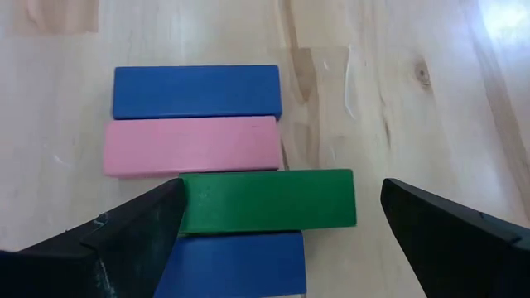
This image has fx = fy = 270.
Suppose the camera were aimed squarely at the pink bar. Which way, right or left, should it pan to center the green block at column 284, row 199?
right
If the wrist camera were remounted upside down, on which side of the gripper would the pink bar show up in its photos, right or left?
right
